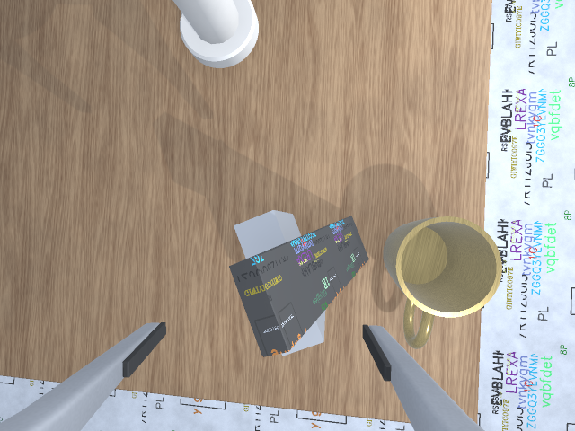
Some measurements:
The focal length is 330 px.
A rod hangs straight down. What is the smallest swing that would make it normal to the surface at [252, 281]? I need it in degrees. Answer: 19
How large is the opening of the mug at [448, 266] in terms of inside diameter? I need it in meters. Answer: 0.073
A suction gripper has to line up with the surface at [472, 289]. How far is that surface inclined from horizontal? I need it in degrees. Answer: 88
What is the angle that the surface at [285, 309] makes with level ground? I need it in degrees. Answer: 71
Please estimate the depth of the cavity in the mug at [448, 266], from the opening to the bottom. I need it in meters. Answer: 0.095
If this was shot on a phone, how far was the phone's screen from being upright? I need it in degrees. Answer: 83
